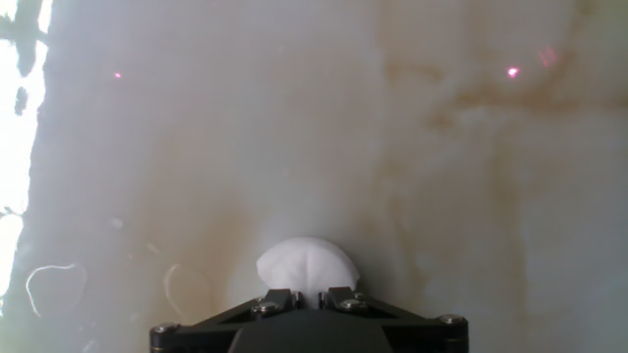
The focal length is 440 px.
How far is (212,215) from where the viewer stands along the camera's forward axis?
27.5 cm

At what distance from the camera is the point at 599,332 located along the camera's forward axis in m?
0.27

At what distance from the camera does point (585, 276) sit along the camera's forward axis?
265mm

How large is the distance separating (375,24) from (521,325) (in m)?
0.20

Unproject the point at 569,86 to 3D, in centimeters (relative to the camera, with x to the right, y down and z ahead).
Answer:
(14.9, -5.0, 26.2)

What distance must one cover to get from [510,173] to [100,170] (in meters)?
0.25

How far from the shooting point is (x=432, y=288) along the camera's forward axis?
0.27 meters

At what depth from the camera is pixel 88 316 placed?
0.919 feet

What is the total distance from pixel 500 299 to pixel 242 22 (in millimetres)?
229

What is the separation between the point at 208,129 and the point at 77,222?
10.1 cm

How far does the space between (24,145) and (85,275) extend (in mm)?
90

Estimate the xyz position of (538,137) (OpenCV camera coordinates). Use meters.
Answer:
(0.131, -0.021, 0.264)

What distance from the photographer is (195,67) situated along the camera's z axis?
0.894 feet

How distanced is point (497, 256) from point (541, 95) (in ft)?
0.33

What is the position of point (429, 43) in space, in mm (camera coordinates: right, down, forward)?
(67, -77, 265)

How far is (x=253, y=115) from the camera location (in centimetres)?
27.2

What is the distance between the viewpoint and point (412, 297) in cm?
27.0

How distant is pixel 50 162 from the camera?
0.28 metres
